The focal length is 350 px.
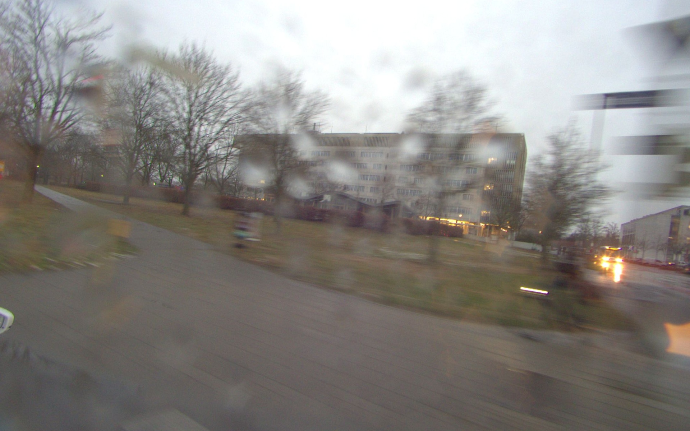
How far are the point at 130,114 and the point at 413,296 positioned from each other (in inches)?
240

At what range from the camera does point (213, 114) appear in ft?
17.4

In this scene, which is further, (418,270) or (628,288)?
(628,288)

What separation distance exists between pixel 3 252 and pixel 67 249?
1087mm

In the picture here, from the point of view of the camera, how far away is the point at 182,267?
7.59 m

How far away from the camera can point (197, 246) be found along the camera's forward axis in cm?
1077

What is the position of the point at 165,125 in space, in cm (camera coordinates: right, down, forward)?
(-252, -133, 492)

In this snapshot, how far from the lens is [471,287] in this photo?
10.9 meters

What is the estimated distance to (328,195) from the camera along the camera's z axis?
52.5 metres

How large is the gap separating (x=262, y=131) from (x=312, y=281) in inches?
202

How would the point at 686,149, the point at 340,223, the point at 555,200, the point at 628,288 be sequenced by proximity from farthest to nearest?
the point at 340,223 > the point at 555,200 > the point at 628,288 > the point at 686,149

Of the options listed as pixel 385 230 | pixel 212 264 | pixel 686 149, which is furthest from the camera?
pixel 385 230

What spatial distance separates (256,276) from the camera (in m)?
7.88

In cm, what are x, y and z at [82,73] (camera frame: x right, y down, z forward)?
(-300, -166, 403)

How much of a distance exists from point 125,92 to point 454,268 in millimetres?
14638

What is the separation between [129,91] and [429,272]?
11.1 metres

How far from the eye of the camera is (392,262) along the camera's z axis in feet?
50.2

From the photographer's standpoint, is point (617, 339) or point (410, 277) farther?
point (410, 277)

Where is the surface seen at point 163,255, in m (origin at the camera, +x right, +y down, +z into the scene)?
(-4.46, 0.71, 8.63)

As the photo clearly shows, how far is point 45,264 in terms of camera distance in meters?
6.45

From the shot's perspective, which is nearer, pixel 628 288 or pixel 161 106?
pixel 161 106

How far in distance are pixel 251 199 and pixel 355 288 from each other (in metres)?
4.84

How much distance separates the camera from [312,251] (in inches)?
563
